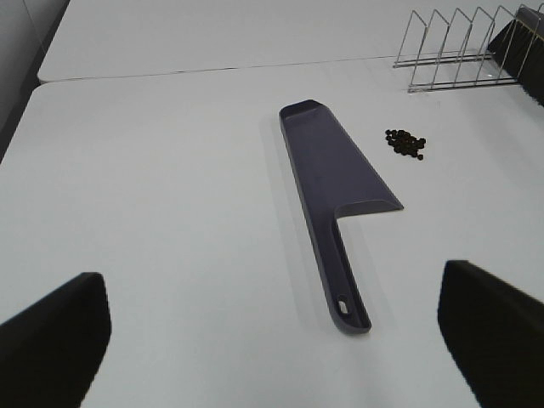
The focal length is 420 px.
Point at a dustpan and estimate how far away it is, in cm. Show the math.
Pixel: (336, 178)
Opposite edges: (307, 224), (398, 200)
Apparent size = √((398 − 307)² + (224 − 200)²) = 94 px
Real size ≈ 11.0 cm
Distance = focal length × real size / apparent size = 420 × 11.0 / 94 = 49.1 cm
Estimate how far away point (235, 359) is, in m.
0.357
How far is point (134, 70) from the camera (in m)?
0.659
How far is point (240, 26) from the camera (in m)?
0.759
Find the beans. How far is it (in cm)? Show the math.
Pixel: (407, 143)
Opposite edges: (385, 138), (423, 148)
Apparent size = √((423 − 385)² + (148 − 138)²) = 39 px
Real size ≈ 4.9 cm
Distance = focal length × real size / apparent size = 420 × 4.9 / 39 = 52.8 cm
